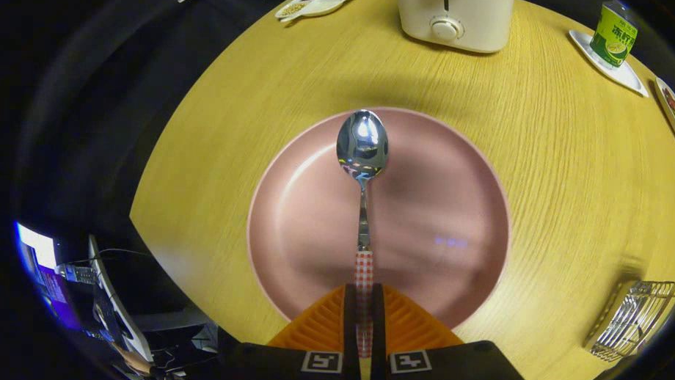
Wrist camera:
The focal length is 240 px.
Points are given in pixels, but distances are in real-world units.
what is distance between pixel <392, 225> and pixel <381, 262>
Approximately 0.035 meters.

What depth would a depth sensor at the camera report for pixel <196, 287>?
Approximately 0.245 meters.

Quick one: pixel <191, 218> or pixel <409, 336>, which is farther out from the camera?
Pixel <191, 218>.

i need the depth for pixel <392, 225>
Approximately 0.186 meters.

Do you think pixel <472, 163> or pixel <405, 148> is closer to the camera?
Pixel <472, 163>.

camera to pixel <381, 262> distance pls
Approximately 0.181 meters.

